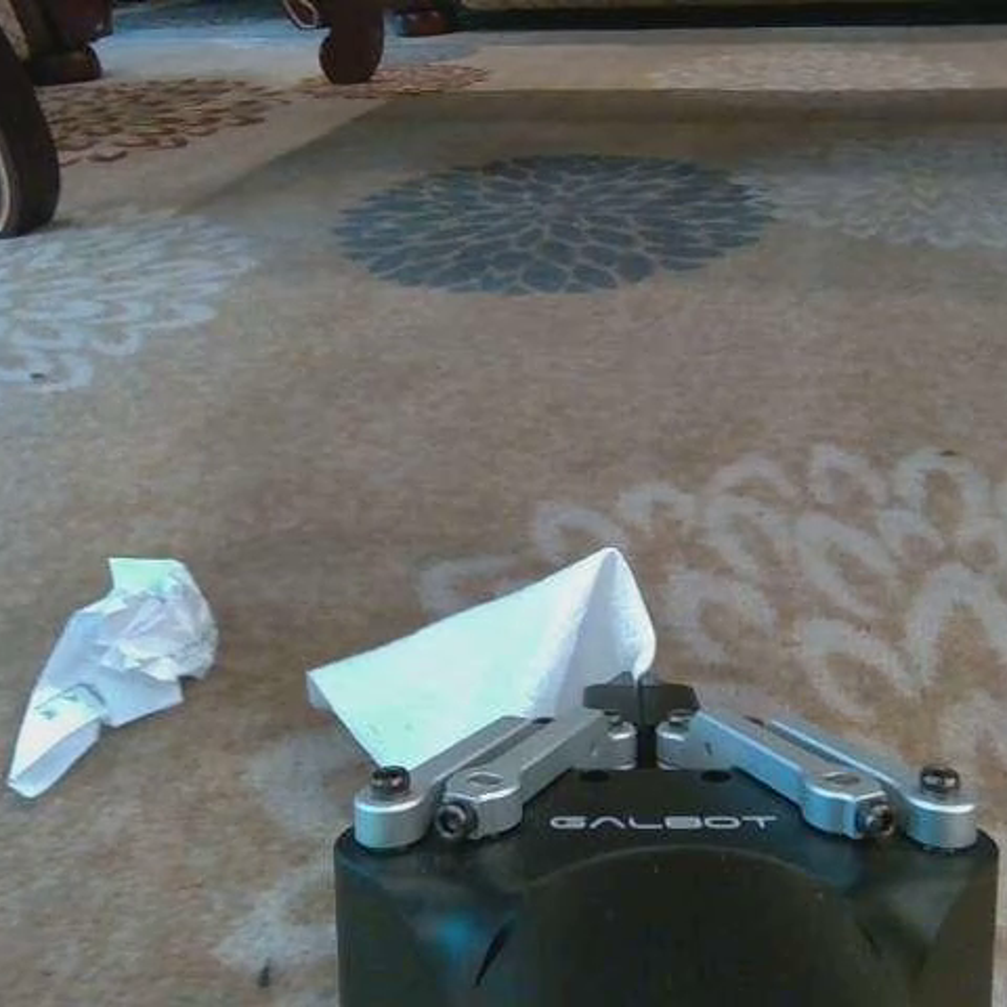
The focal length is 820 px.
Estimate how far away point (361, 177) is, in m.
0.813
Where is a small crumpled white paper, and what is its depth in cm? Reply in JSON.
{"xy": [110, 657], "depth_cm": 26.6}
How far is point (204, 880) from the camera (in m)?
0.231
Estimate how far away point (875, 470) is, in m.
0.378
